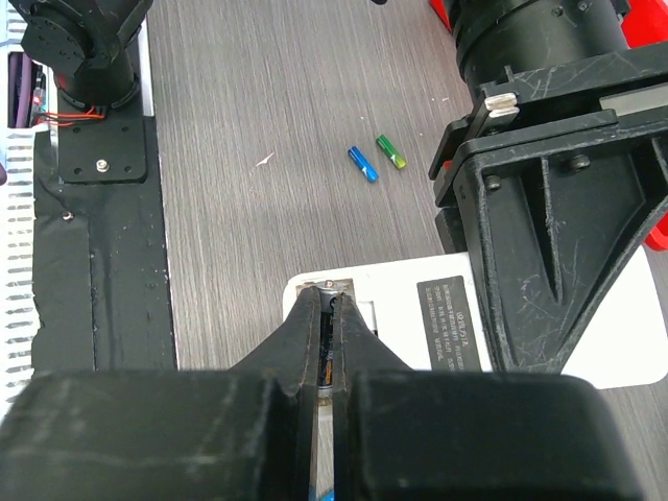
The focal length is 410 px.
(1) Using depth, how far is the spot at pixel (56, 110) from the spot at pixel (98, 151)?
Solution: approximately 0.054 m
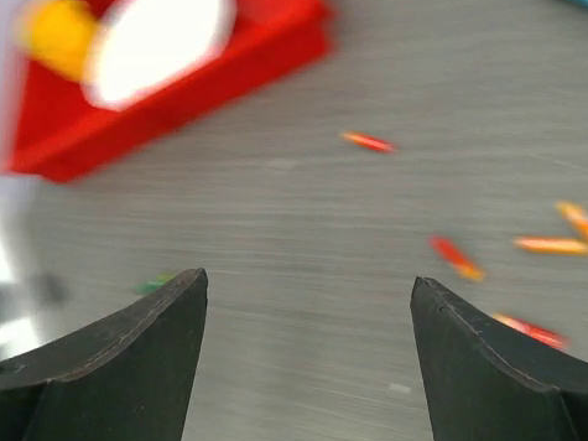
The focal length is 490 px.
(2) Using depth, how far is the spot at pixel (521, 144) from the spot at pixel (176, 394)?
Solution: approximately 0.336 m
